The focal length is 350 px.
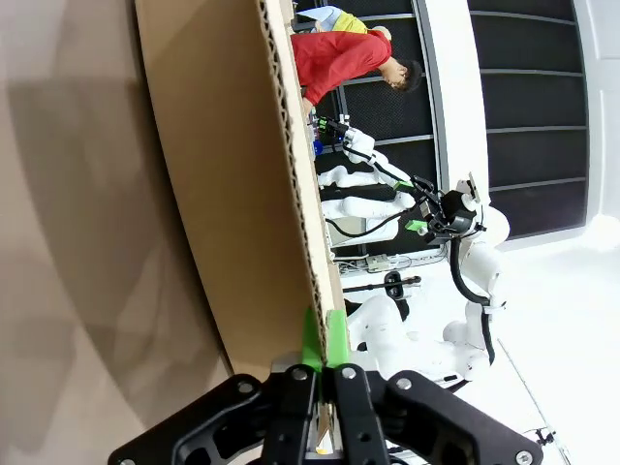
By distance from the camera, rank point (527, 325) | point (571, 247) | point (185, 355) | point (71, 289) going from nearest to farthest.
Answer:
point (71, 289) < point (185, 355) < point (527, 325) < point (571, 247)

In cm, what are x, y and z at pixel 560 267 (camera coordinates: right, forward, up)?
(370.9, 425.8, -44.0)

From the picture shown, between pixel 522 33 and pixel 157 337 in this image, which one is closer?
pixel 157 337

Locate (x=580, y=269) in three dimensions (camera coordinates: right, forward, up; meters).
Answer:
(3.998, 4.074, -0.467)

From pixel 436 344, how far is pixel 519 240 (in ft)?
16.419

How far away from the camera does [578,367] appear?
9.034 ft

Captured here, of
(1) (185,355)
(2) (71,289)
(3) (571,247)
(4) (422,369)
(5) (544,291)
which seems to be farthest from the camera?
(3) (571,247)

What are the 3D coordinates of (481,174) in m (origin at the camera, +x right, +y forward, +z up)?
(2.464, 4.555, 0.903)

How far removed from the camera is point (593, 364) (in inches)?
105.90

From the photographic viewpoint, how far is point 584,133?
427.8cm

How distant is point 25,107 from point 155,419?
17.1 centimetres

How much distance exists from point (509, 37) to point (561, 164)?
7.058 feet

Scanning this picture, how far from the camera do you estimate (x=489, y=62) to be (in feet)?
13.078

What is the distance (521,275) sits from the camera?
172.93 inches

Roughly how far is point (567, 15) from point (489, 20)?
5.284 feet

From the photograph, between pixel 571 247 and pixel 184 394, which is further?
pixel 571 247

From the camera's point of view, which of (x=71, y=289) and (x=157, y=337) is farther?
(x=157, y=337)

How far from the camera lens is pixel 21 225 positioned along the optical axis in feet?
0.332

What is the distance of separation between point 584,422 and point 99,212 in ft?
12.417

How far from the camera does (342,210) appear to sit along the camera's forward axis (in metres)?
2.079

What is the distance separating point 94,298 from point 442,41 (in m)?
4.901

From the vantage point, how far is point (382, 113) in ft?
14.988

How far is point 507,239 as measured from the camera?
4.976 meters
